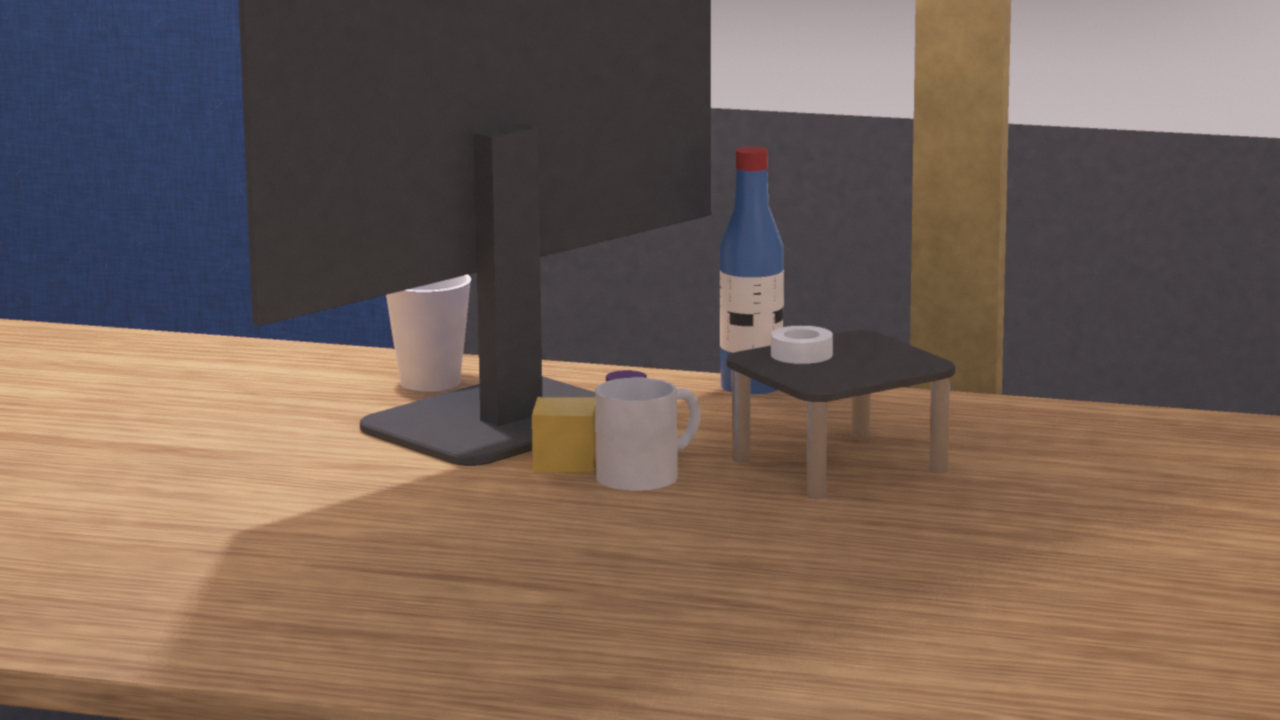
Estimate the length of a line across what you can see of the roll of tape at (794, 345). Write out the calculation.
Real size ~ 5.3 cm
Opposite edges: (771, 345), (831, 345)
Apparent size = 831 - 771 = 60 px
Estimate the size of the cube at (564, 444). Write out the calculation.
Real size ~ 6.8 cm
Opposite edges: (564, 397), (564, 472)
Apparent size = 472 - 397 = 75 px
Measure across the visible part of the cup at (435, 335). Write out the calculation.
Real size ~ 6.8 cm
Opposite edges: (394, 342), (464, 331)
Apparent size = sqrt((464 - 394)**2 + (342 - 331)**2) = 71 px
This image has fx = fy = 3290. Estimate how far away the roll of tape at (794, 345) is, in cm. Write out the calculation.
Distance = focal length * real size / apparent size = 3290 * 5.3 / 60 = 290.6 cm
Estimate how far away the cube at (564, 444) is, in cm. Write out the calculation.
Distance = focal length * real size / apparent size = 3290 * 6.8 / 75 = 298.3 cm
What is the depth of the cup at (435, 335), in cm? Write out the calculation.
Distance = focal length * real size / apparent size = 3290 * 6.8 / 71 = 315.1 cm
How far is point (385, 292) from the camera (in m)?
2.914
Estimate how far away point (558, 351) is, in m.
5.783
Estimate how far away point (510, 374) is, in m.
3.004
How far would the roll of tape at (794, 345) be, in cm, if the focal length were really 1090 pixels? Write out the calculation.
Distance = focal length * real size / apparent size = 1090 * 5.3 / 60 = 96.3 cm
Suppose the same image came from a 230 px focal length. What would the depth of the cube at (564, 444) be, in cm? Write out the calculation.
Distance = focal length * real size / apparent size = 230 * 6.8 / 75 = 20.9 cm
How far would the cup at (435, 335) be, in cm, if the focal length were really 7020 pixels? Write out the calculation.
Distance = focal length * real size / apparent size = 7020 * 6.8 / 71 = 672.3 cm
